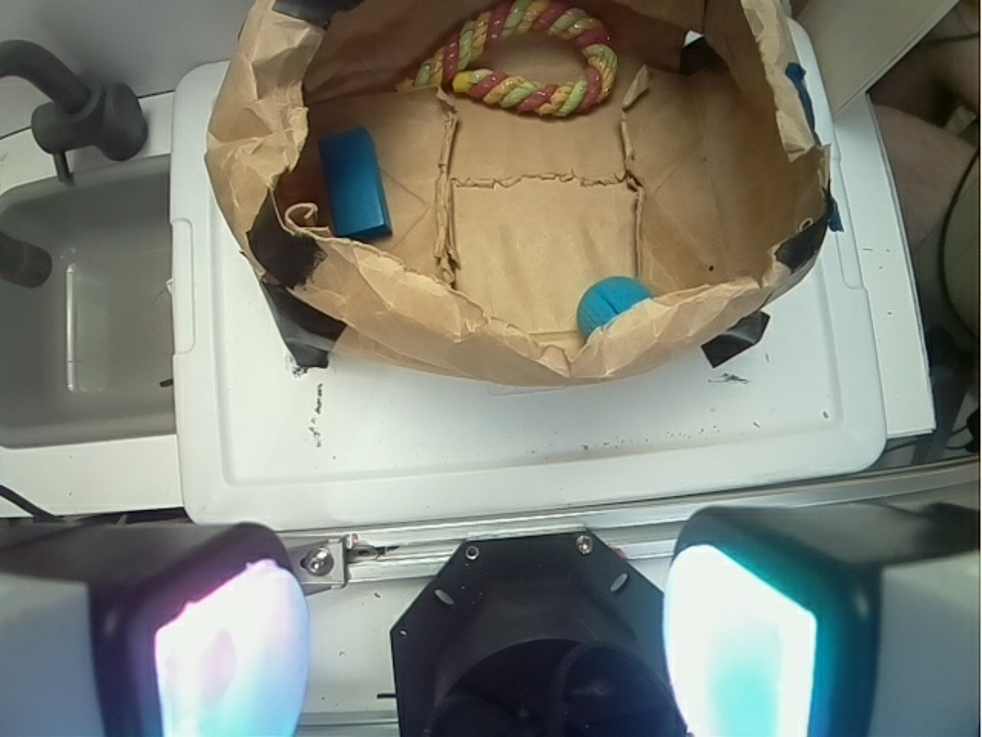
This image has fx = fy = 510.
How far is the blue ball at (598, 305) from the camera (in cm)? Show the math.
True span: about 3.7 cm
Endpoints: (577, 319), (637, 281)
Apparent span = sqrt((637 - 577)^2 + (319 - 281)^2) = 71 px
Depth = focal length * true span / apparent span = 510 * 3.7 / 71 = 26.6 cm
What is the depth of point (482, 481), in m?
0.281
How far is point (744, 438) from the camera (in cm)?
28.1
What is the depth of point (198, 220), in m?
0.303
